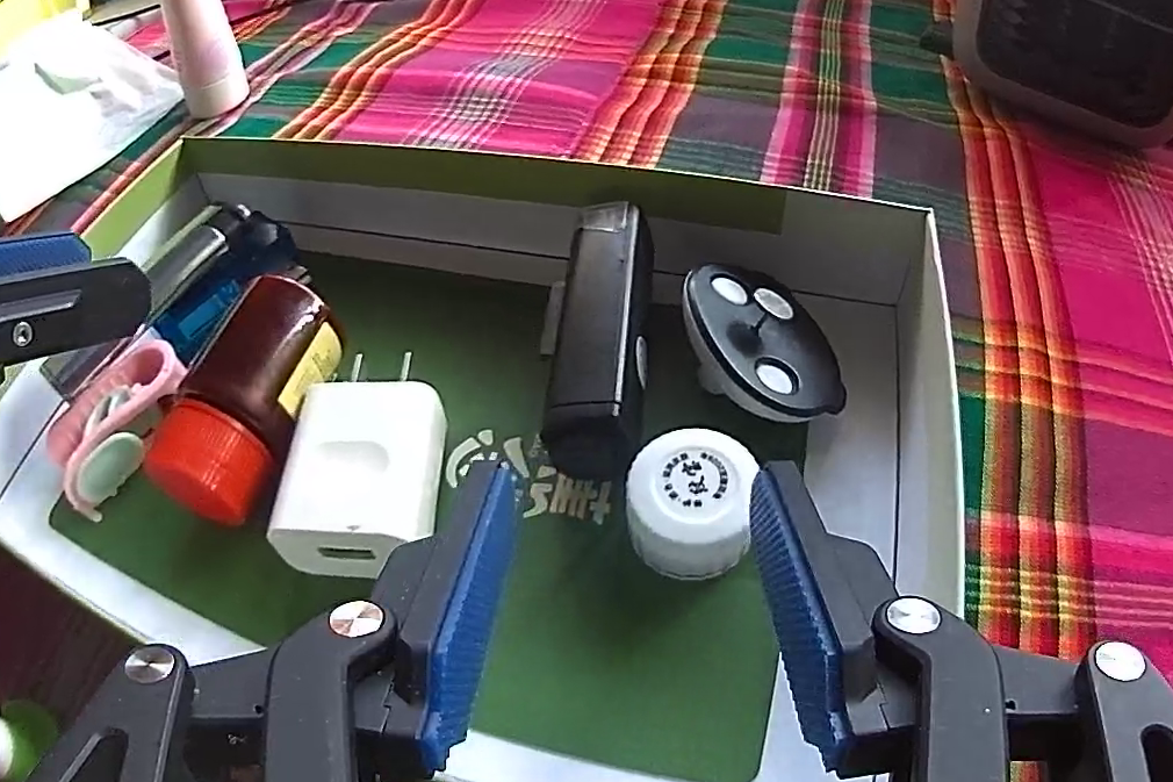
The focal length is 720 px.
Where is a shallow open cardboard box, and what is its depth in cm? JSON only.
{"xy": [934, 335], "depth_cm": 14.7}
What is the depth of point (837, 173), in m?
0.241
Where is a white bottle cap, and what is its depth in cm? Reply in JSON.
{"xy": [692, 501], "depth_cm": 13.3}
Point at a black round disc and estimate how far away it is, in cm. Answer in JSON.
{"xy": [762, 341], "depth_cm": 16.0}
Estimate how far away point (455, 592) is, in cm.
8.5
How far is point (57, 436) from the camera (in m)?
0.144
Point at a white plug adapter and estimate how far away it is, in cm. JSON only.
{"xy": [359, 470], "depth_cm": 13.6}
